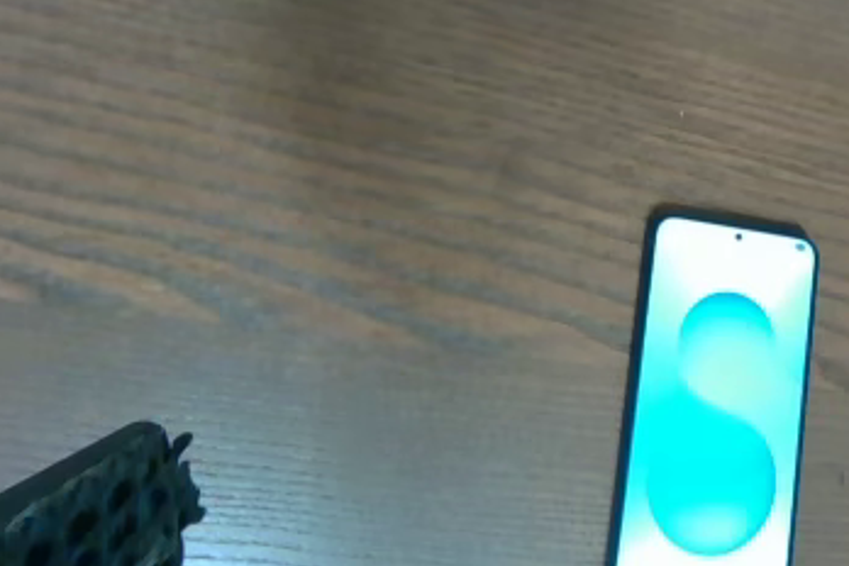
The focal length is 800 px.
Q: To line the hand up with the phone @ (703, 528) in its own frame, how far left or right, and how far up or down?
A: right: 0.064 m / down: 0.178 m
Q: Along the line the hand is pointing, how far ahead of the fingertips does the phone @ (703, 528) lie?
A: approx. 0.145 m
